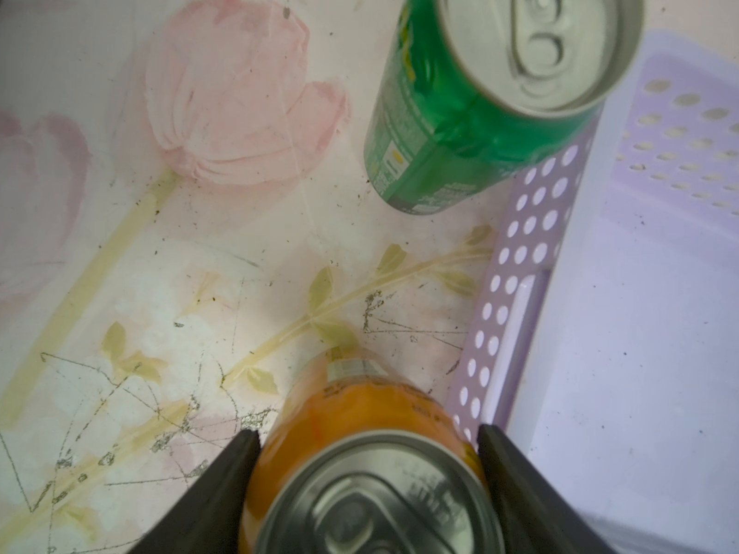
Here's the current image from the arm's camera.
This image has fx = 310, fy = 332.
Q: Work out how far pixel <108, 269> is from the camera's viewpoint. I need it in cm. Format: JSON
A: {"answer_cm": 17.0}
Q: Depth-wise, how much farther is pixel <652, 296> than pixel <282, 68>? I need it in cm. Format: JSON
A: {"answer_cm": 2.8}
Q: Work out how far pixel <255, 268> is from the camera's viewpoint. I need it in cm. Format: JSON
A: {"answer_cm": 17.9}
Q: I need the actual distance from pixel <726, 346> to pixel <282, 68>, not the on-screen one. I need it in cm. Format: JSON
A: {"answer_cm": 33.4}
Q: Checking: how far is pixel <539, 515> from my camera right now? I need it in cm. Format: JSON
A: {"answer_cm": 6.5}
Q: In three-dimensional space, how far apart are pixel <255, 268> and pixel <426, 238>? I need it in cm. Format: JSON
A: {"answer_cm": 10.2}
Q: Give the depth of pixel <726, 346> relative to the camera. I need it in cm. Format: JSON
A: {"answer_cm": 21.3}
